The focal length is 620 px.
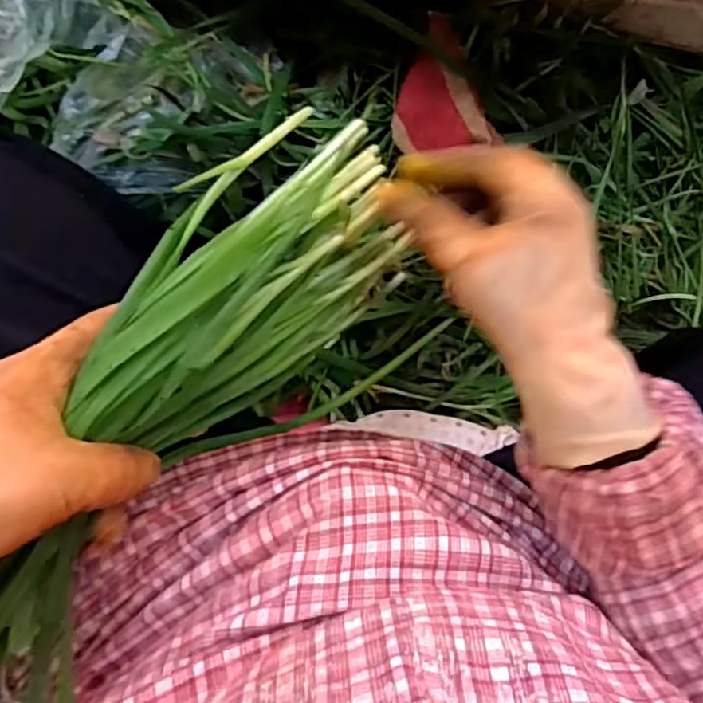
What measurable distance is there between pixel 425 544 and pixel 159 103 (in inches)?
14.78

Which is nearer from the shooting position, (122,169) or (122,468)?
(122,468)

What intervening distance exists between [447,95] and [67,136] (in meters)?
0.290

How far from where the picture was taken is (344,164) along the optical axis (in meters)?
0.332

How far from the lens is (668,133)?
0.545m

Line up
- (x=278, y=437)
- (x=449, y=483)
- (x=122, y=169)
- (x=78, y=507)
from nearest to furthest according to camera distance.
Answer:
1. (x=78, y=507)
2. (x=449, y=483)
3. (x=278, y=437)
4. (x=122, y=169)

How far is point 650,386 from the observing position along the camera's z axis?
33.4 centimetres

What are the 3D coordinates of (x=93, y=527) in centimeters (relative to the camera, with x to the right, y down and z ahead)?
(-11.2, 7.5, 32.8)

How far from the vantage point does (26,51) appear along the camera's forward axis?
0.452 metres

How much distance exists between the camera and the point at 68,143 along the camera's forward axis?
495 millimetres

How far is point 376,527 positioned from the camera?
32.1cm

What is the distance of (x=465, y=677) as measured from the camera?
0.797 ft

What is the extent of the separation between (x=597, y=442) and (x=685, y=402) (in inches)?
2.95

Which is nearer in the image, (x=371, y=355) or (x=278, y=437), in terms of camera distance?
(x=278, y=437)

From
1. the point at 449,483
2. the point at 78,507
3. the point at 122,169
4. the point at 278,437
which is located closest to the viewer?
the point at 78,507

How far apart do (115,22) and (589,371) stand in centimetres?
42.6

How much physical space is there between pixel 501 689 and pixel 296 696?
0.073 metres

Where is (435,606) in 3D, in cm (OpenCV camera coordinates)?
(3.9, 10.2, 27.6)

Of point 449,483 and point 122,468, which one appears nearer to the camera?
point 122,468

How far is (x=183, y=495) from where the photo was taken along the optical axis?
1.179 feet

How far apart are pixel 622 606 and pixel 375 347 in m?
0.278

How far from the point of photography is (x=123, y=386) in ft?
1.005

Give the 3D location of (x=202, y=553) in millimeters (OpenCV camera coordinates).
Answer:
(-71, 99, 363)
